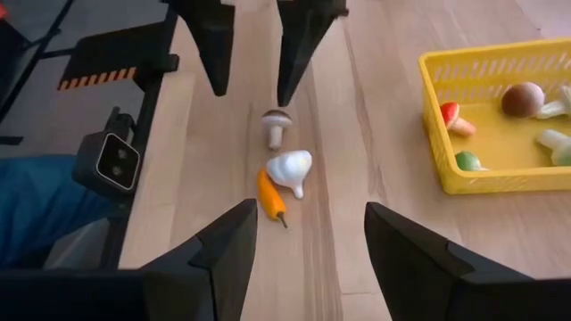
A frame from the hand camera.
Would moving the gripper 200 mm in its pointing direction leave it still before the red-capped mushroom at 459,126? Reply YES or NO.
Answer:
NO
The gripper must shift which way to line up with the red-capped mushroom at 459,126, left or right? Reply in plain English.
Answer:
Easy: right.
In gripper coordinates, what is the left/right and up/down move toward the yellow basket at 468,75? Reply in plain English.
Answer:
It's 142 mm right and 40 mm up.
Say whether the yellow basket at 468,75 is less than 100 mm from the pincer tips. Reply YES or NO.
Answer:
NO
